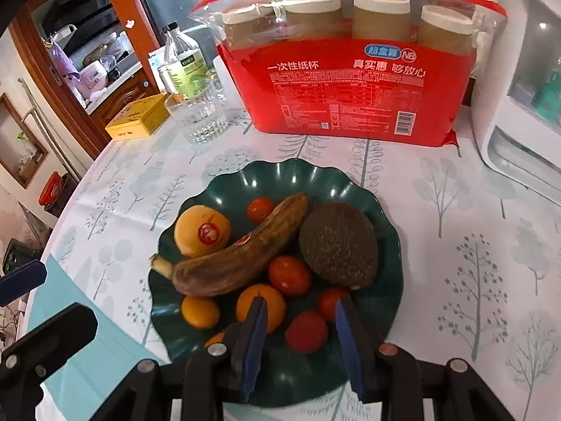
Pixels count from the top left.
Which direction, right or left from the camera's perspective, does the avocado travel if someone pushes it directly away from the brown banana?
right
If the wrist rolled 180 degrees so the camera is upside down, would the avocado show up to the left or right of the brown banana?
left
